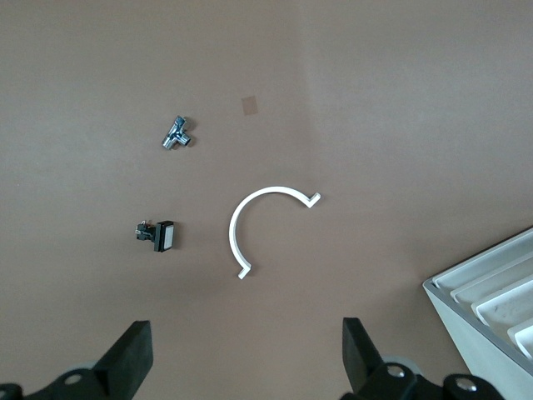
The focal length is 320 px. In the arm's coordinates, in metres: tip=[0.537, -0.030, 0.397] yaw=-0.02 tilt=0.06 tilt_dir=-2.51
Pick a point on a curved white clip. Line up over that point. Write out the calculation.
Curved white clip: at (275, 189)
Spot straight below the gripper: (275, 209)
Error right in the picture ≈ 0.001 m
Error up in the picture ≈ 0.036 m
Picture right, in the arm's axes = (cos(yaw), sin(yaw)) = (cos(-0.02), sin(-0.02)) = (1.000, -0.020)
Picture up, in the arm's axes = (-sin(yaw), cos(yaw)) = (0.020, 1.000)
Move = error right · picture right + error up · picture up = 0.001 · (1.000, -0.020) + 0.036 · (0.020, 1.000) = (0.002, 0.036) m
Target = tip + move = (0.537, -0.030) + (0.002, 0.036) = (0.539, 0.006) m
Length of the move = √(0.002² + 0.036²) = 0.036 m
Lined up already (within 0.02 m)? 0.036 ≥ 0.02, so no
